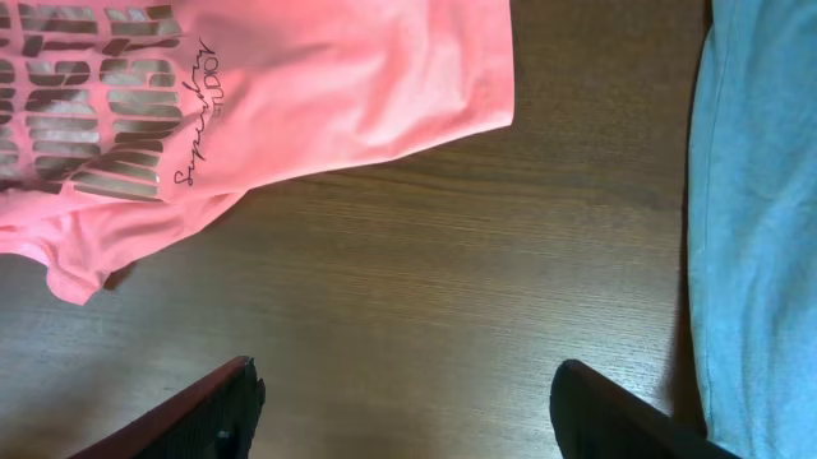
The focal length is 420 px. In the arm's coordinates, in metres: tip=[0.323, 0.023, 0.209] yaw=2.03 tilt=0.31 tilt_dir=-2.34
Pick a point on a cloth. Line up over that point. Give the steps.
Cloth: pixel (180, 102)
Where the gripper would land: (437, 234)
Gap right in the picture ≈ -0.202 m
Gap up in the picture ≈ 0.100 m
Picture right, in the arm's axes = (cos(yaw), sin(yaw)) = (cos(2.03), sin(2.03)) = (-0.443, 0.896)
Picture up, in the arm's axes = (-sin(yaw), cos(yaw)) = (-0.896, -0.443)
Move = gap right · picture right + gap up · picture up = -0.202 · (-0.443, 0.896) + 0.100 · (-0.896, -0.443) = (0.000, -0.225) m
New position = tip + move = (0.323, 0.023) + (0.000, -0.225) = (0.323, -0.202) m
Distance to move = √(0.000² + (-0.225)²) = 0.225 m
Lined up already (within 0.02 m)? 0.225 ≥ 0.02, so no
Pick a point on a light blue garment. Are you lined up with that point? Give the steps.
Light blue garment: pixel (753, 142)
Where the gripper would land: (437, 234)
Gap right in the picture ≈ 0.204 m
Gap up in the picture ≈ 0.068 m
Picture right, in the arm's axes = (cos(yaw), sin(yaw)) = (cos(2.03), sin(2.03)) = (-0.443, 0.896)
Picture up, in the arm's axes = (-sin(yaw), cos(yaw)) = (-0.896, -0.443)
Move = gap right · picture right + gap up · picture up = 0.204 · (-0.443, 0.896) + 0.068 · (-0.896, -0.443) = (-0.151, 0.153) m
New position = tip + move = (0.323, 0.023) + (-0.151, 0.153) = (0.172, 0.176) m
Distance to move = √((-0.151)² + 0.153²) = 0.215 m
Lined up (within 0.02 m)? 0.215 ≥ 0.02, so no
